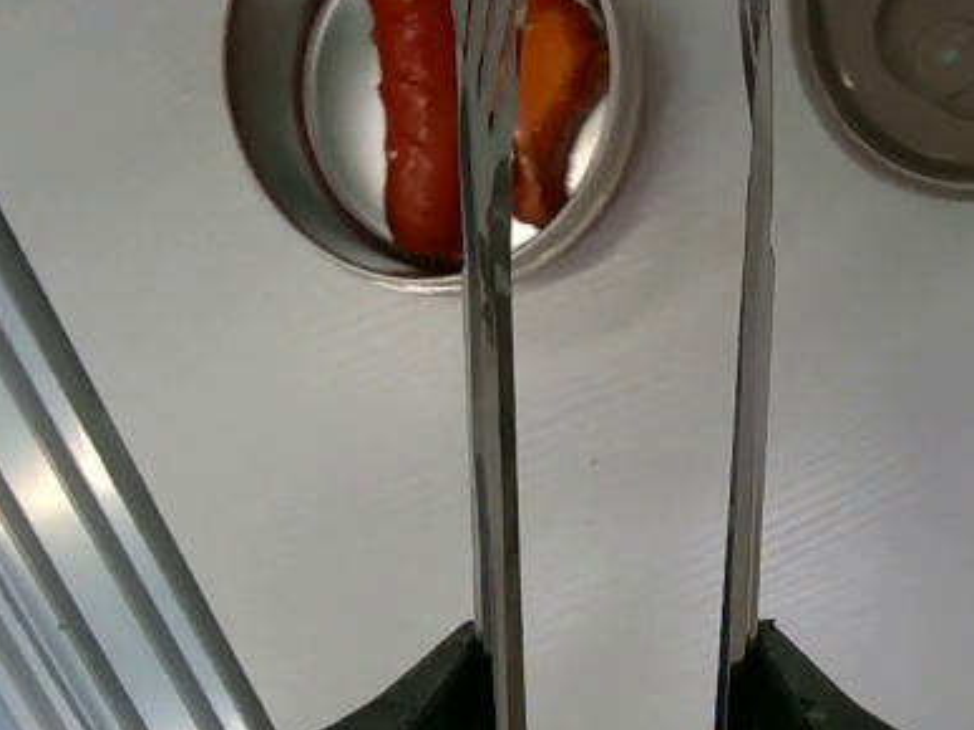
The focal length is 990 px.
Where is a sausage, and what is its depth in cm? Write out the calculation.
Location: (414, 33)
Edges: (381, 91), (456, 85)
Size in pixels = √((456 - 381)² + (91 - 85)²) = 75 px
True size ≈ 2.2 cm
Distance from the camera = focal length × true size / size in pixels = 990 × 2.2 / 75 = 29.0 cm
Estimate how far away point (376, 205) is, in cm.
30.9
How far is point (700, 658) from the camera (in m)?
0.35
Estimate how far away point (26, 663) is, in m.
0.38
